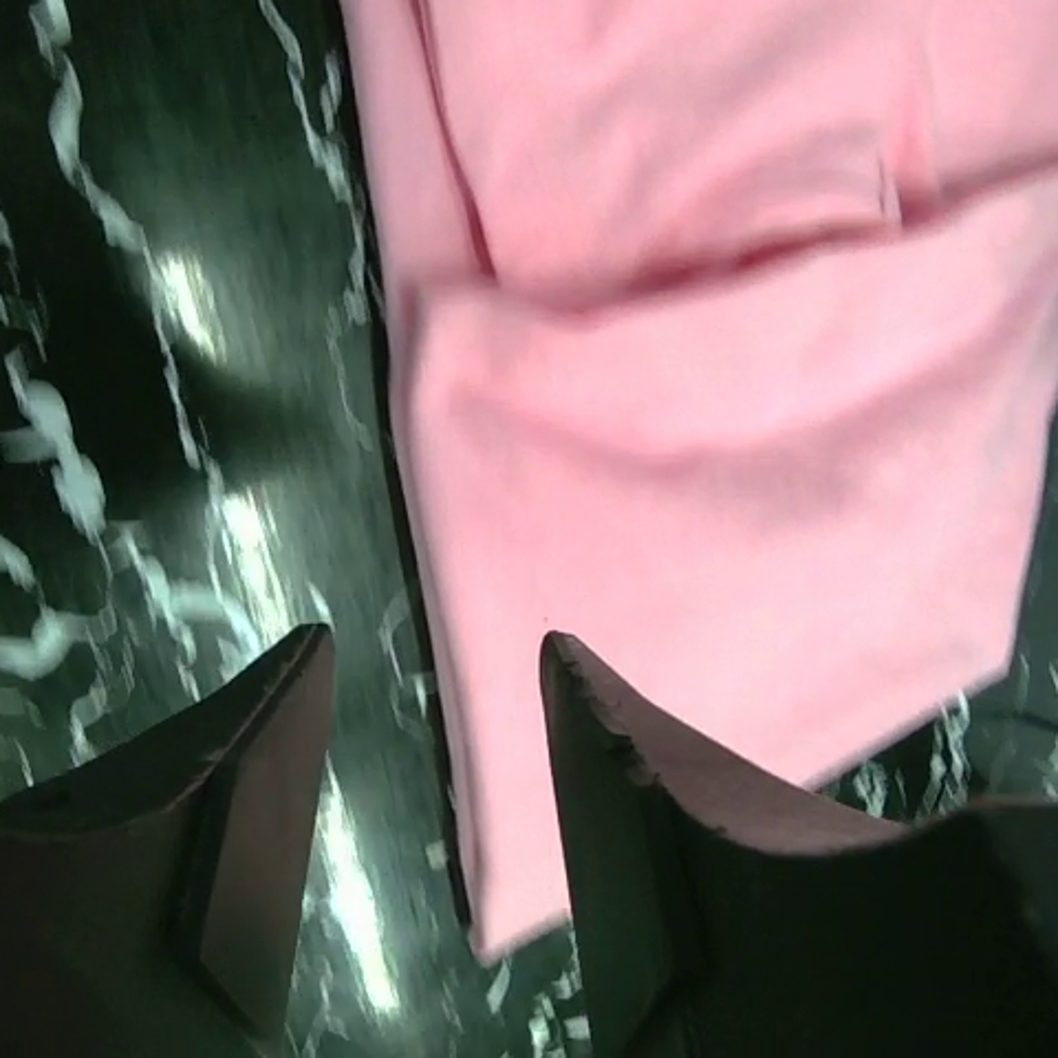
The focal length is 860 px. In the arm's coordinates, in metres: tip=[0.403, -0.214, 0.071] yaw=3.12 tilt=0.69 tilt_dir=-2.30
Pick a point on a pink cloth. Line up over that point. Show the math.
Pink cloth: at (735, 265)
Where the gripper would land: (316, 539)
Offset right in the picture ≈ 0.105 m
Offset up in the picture ≈ 0.060 m
Picture right, in the arm's axes = (cos(yaw), sin(yaw)) = (cos(3.12), sin(3.12)) = (-1.000, 0.022)
Picture up, in the arm's axes = (-sin(yaw), cos(yaw)) = (-0.022, -1.000)
Move = offset right × picture right + offset up × picture up = 0.105 × (-1.000, 0.022) + 0.060 × (-0.022, -1.000) = (-0.106, -0.058) m
Goal = tip + move = (0.403, -0.214) + (-0.106, -0.058) = (0.297, -0.272) m
Distance to move = √((-0.106)² + (-0.058)²) = 0.121 m
Lined up already (within 0.02 m)? 0.121 ≥ 0.02, so no
